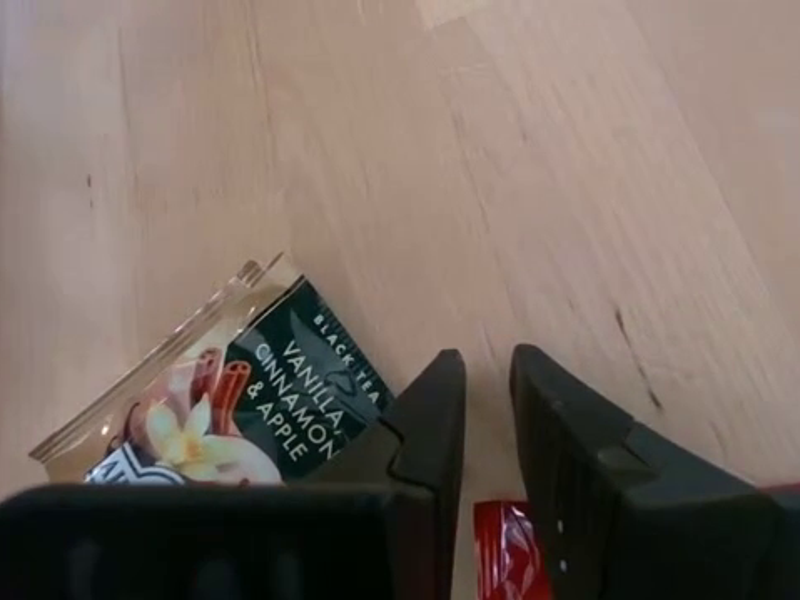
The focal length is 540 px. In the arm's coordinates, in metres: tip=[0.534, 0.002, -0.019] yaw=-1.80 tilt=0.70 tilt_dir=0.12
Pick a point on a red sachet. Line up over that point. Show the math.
Red sachet: pixel (508, 552)
Going straight down, the gripper lands at: (488, 391)
Offset right in the picture ≈ 0.004 m
Offset up in the picture ≈ -0.028 m
Picture right, in the arm's axes = (cos(yaw), sin(yaw)) = (cos(-1.80), sin(-1.80)) = (-0.227, -0.974)
Picture up, in the arm's axes = (-sin(yaw), cos(yaw)) = (0.974, -0.227)
Move = offset right × picture right + offset up × picture up = 0.004 × (-0.227, -0.974) + (-0.028) × (0.974, -0.227) = (-0.028, 0.002) m
Goal = tip + move = (0.534, 0.002) + (-0.028, 0.002) = (0.506, 0.004) m
Length of the move = √((-0.028)² + 0.002²) = 0.028 m
Already lined up (within 0.02 m)? 0.028 ≥ 0.02, so no
